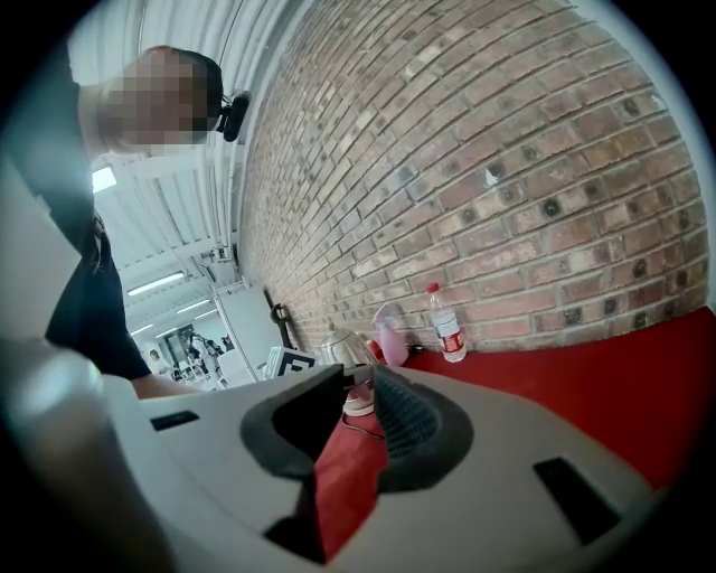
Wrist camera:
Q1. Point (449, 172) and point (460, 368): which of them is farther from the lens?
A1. point (460, 368)

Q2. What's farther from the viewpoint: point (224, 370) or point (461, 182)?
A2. point (224, 370)

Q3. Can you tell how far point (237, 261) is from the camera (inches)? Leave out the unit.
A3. 130.1

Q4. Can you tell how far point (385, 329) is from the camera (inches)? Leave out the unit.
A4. 21.0

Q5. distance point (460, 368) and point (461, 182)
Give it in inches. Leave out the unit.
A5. 18.0

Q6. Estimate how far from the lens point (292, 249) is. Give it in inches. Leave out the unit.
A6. 40.4

